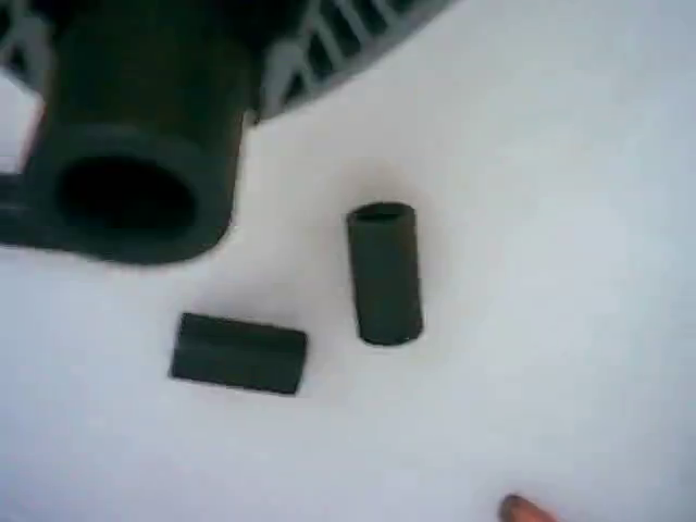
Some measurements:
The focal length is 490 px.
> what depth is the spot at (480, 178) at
31.3cm
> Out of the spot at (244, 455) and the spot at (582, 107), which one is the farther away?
The spot at (582, 107)
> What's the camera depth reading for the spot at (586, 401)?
26.6cm
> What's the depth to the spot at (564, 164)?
31.4cm
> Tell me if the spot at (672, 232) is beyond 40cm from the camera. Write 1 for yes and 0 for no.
0
